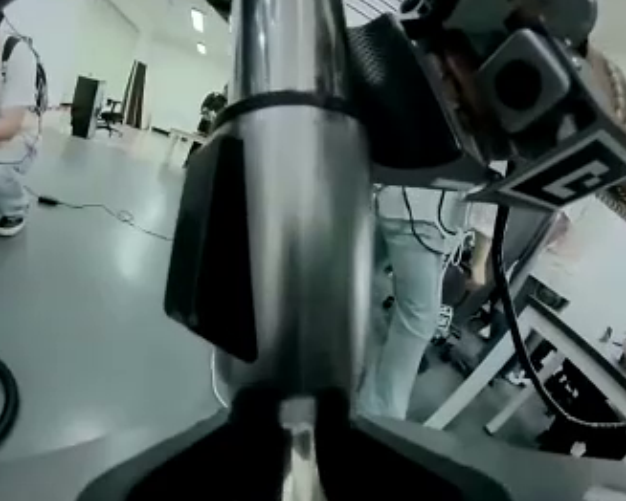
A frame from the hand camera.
the chrome wand located at x=295, y=169 vs pixel x=136, y=79 farther: Pixel x=136, y=79.
more distant of pixel x=188, y=54 / pixel x=282, y=196: Pixel x=188, y=54.
which nearer pixel x=67, y=88 or pixel x=46, y=310: Pixel x=46, y=310.
